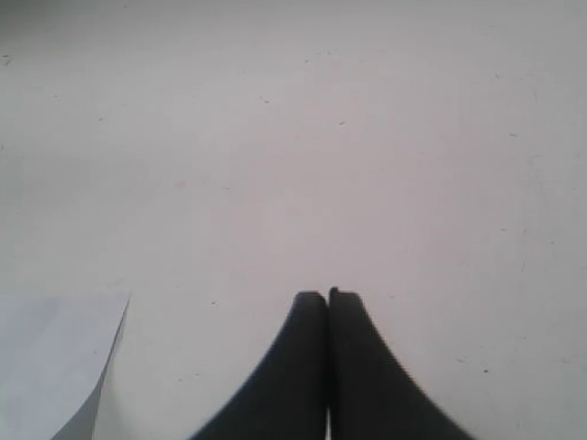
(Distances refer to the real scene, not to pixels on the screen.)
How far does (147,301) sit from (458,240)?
160mm

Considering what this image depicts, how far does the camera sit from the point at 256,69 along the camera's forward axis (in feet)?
1.379

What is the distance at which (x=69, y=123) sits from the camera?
0.391m

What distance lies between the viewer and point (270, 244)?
1.001 feet

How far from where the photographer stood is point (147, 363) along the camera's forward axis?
26.6 cm

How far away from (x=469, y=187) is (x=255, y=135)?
0.453 ft

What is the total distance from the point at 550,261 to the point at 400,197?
84mm

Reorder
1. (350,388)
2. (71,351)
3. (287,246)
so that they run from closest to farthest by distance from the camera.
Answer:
(350,388) → (71,351) → (287,246)

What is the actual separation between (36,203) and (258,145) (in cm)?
13.3

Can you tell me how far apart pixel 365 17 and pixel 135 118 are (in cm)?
20.5

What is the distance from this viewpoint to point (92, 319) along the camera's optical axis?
0.284 meters

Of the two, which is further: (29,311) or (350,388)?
(29,311)

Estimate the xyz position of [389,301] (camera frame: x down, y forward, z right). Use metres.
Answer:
(0.039, 0.276, 0.046)

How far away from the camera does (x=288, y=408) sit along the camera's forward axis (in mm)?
77

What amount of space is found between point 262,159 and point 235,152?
0.061ft

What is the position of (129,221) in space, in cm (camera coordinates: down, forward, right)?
(0.0, 32.5, -9.1)

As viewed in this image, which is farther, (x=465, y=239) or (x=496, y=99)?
(x=496, y=99)

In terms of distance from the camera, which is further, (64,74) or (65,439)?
(64,74)

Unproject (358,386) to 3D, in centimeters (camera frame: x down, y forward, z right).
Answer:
(2.3, 8.3, 0.9)

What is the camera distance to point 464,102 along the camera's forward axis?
376 millimetres

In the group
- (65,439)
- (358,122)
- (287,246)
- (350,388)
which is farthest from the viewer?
(358,122)

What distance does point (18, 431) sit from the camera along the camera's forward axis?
0.249 metres

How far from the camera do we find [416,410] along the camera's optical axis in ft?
0.250
